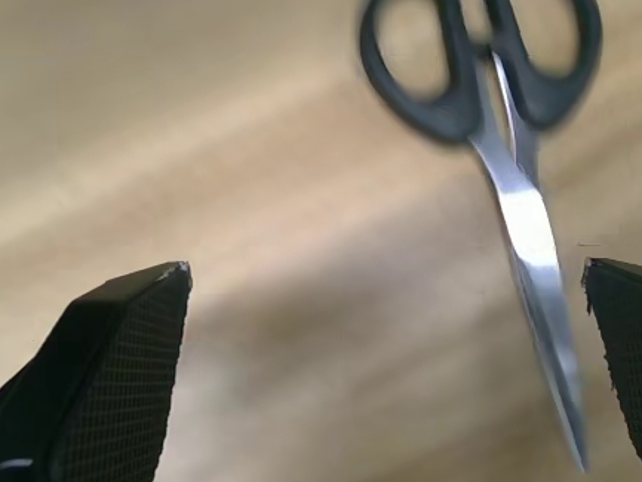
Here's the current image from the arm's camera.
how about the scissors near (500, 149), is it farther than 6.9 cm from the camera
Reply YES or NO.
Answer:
YES
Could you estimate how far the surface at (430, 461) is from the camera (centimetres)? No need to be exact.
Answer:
15
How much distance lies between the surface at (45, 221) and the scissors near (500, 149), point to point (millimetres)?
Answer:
127
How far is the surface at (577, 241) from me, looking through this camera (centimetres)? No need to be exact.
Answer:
15
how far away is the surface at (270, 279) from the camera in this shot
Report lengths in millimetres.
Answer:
158
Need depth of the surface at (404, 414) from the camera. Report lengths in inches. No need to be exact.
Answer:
6
